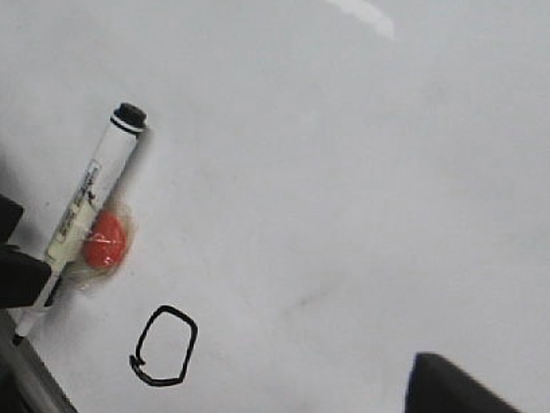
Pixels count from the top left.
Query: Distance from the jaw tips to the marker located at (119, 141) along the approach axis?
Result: around 19.4 cm
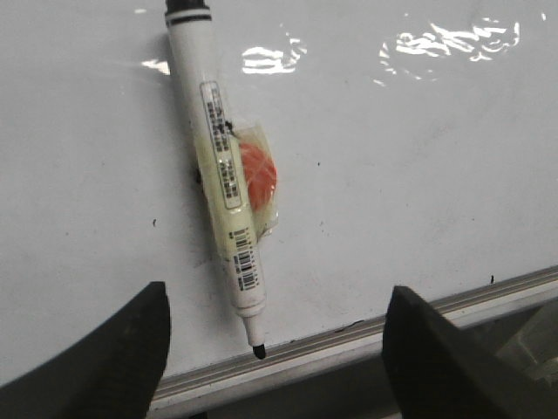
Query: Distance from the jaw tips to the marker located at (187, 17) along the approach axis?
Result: around 5.4 cm
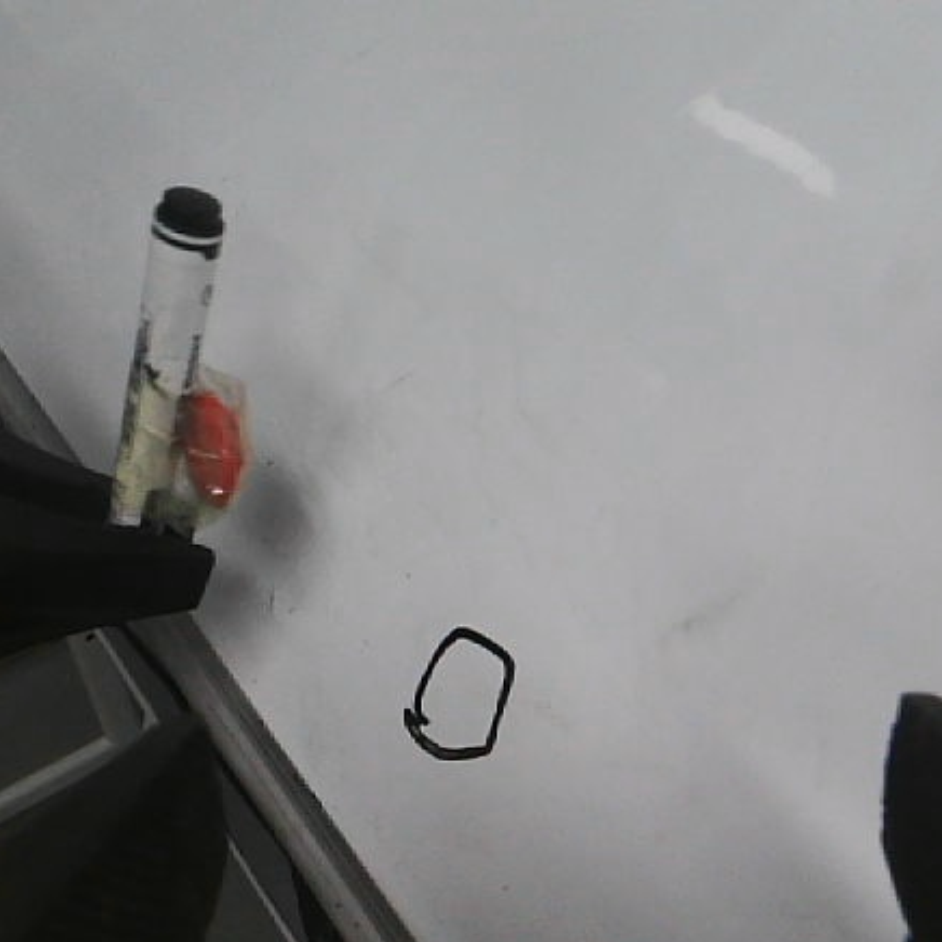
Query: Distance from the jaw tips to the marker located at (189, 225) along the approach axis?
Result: around 14.0 cm
